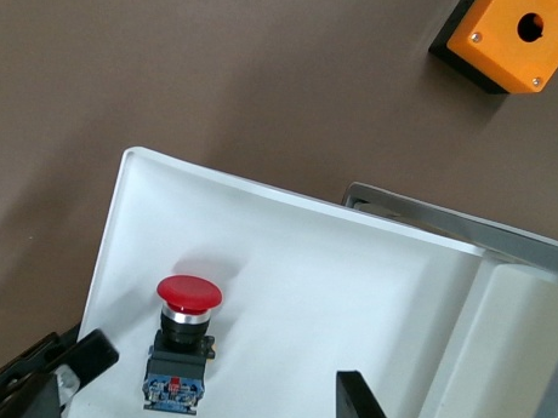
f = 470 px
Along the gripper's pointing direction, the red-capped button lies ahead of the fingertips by 10 centimeters.
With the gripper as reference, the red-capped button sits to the left.
